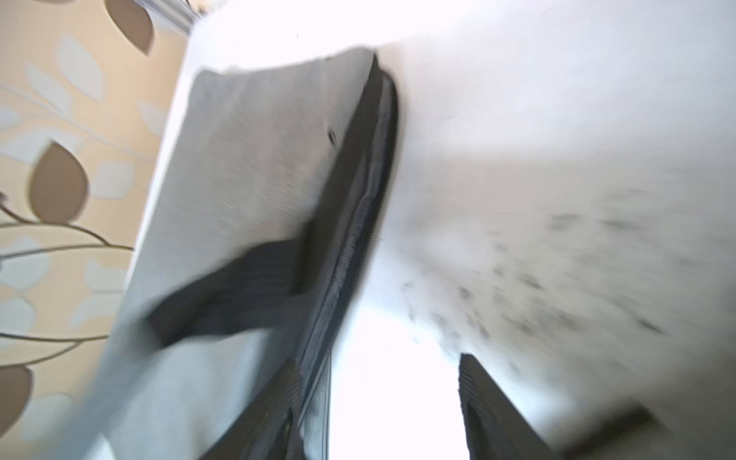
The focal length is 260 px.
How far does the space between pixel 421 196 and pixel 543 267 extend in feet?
0.264

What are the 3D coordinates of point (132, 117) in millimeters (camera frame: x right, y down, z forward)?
(-396, -172, 431)

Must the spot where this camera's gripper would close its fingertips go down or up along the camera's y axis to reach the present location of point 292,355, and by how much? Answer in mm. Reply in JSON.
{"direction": "down", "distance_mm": 29}

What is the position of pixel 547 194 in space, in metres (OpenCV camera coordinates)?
(0.098, -0.017, 0.141)

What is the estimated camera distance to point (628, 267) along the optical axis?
0.119 m

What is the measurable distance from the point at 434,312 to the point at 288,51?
0.301 m

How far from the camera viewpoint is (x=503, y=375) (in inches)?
5.34

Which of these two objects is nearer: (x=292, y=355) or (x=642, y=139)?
(x=642, y=139)

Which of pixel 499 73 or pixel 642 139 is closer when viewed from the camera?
pixel 642 139

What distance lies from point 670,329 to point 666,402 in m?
0.027

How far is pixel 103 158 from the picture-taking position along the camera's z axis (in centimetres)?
40.7

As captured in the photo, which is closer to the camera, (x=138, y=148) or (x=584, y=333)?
(x=584, y=333)

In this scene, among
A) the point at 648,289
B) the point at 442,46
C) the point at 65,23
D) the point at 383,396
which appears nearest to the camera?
the point at 648,289

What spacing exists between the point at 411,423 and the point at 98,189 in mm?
544

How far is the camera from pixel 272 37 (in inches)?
12.59

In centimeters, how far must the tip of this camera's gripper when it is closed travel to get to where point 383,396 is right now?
8.7

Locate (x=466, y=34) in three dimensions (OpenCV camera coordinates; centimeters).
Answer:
(7.1, -13.1, 18.6)

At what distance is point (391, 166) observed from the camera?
0.190 m

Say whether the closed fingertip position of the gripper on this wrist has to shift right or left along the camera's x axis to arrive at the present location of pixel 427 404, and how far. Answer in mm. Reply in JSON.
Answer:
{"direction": "right", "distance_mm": 34}

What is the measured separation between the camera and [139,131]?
43.9 cm

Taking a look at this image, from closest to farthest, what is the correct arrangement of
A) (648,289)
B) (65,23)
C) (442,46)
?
(648,289) < (442,46) < (65,23)

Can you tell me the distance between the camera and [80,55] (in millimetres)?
378

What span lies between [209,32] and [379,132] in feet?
1.486

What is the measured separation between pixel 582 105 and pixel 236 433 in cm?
20.1

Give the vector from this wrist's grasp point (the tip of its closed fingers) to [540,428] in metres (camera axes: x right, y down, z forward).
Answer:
(0.080, 0.037, 0.025)

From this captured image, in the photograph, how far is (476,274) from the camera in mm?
152

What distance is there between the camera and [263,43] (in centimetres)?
33.0
